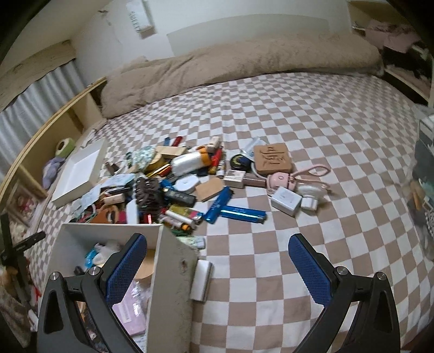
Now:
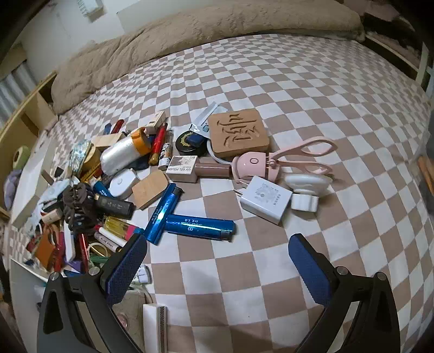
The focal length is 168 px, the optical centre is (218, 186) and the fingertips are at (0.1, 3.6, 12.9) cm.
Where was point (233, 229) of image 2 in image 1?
[265, 217]
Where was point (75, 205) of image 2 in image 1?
[150, 191]
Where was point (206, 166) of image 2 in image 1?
[250, 178]
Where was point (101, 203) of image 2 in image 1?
[170, 194]
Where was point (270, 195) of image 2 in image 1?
[288, 197]
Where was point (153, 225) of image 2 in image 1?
[212, 211]
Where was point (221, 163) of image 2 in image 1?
[260, 178]
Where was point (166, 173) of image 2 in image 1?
[224, 180]
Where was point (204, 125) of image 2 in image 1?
[250, 152]
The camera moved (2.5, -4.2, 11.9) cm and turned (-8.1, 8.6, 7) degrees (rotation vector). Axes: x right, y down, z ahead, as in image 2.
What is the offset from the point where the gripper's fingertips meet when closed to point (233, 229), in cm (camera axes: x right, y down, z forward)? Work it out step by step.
Match in image 1: (265, 217)
Lens distortion: small
Corrected for the turn = (265, 217) rotated by (8.1, -8.6, -7) degrees = (240, 188)
Parallax in y = 188 − 229 = -41 px
Pixels from centre = 188 − 186 = 2 px
Depth = (focal length × move down − pixels from centre × move ahead) ÷ parallax = (168 × (-4.2) − 2 × 11.9) ÷ (-41) = (-705.6 − 23.8) ÷ (-41) = -729.4 ÷ (-41) = 17.8 cm
Right of the camera = (x − centre x) × depth ÷ focal length = (233 − 218) × 17.8 ÷ 168 = 1.6 cm
Down from the camera = (y − centre y) × depth ÷ focal length = (229 − 186) × 17.8 ÷ 168 = 4.6 cm
From the fingertips = (right, down, depth) − fingertips = (1.6, 4.6, 17.8) − (0.1, 3.6, 12.9) = (1.5, 1.0, 4.9) cm
Is that point where the fingertips would close? no
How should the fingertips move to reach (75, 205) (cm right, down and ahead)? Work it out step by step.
Match in image 1: (150, 191)
Lens distortion: too large to triangulate
Depth by eye ≈ 18.1 cm
Right of the camera ≈ -21.4 cm
Down from the camera ≈ 2.8 cm
From the fingertips = (right, down, depth) − fingertips = (-21.4, 2.8, 18.1) − (0.1, 3.6, 12.9) = (-21.5, -0.8, 5.2) cm
Is that point where the fingertips would close? no
